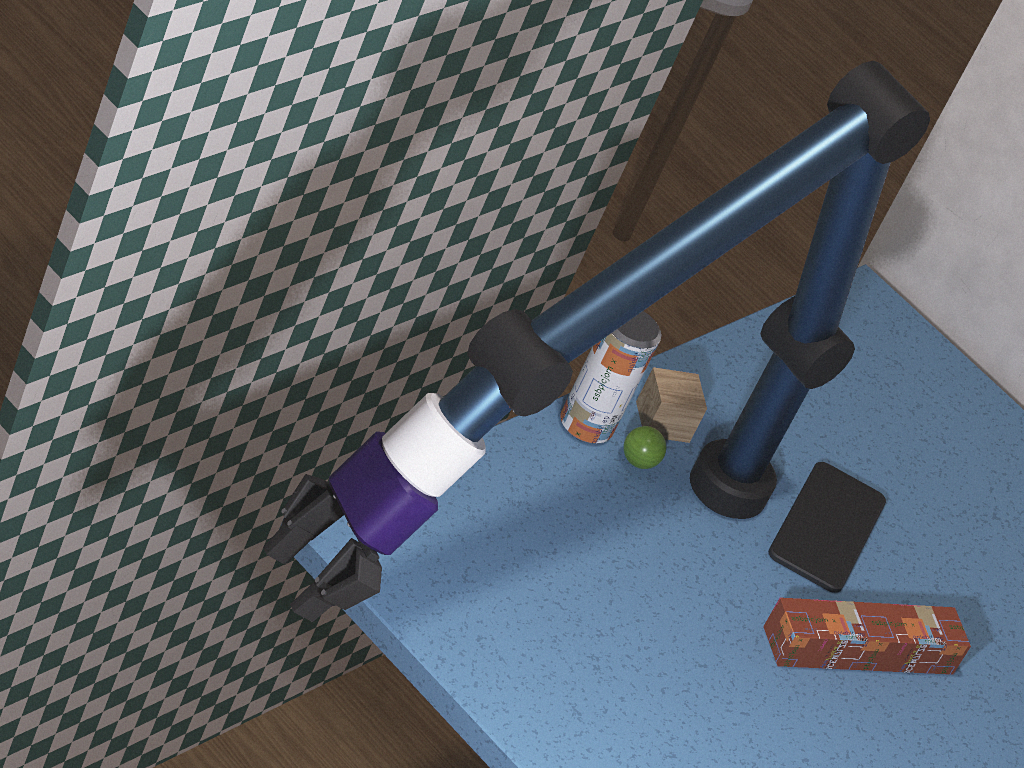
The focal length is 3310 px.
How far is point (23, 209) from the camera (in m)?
4.502
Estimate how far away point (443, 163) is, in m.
3.328
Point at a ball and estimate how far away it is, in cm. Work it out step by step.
Location: (644, 447)
Edge pixels: (623, 447), (665, 447)
Span in the image = 665 − 623 = 42 px
Real span ≈ 3.9 cm
Depth = focal length × real span / span in the image = 3310 × 3.9 / 42 = 307.4 cm
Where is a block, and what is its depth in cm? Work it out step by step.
Location: (672, 403)
Edge pixels: (643, 387), (702, 417)
Span in the image = √((702 − 643)² + (417 − 387)²) = 66 px
Real span ≈ 6.3 cm
Depth = focal length × real span / span in the image = 3310 × 6.3 / 66 = 316.0 cm
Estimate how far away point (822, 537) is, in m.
3.069
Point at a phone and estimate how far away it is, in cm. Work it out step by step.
Location: (827, 527)
Edge pixels: (792, 507), (863, 546)
Span in the image = √((863 − 792)² + (546 − 507)²) = 81 px
Real span ≈ 7.5 cm
Depth = focal length × real span / span in the image = 3310 × 7.5 / 81 = 306.5 cm
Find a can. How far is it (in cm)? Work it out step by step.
Location: (610, 380)
Edge pixels: (585, 362), (635, 387)
Span in the image = √((635 − 585)² + (387 − 362)²) = 56 px
Real span ≈ 5.1 cm
Depth = focal length × real span / span in the image = 3310 × 5.1 / 56 = 301.4 cm
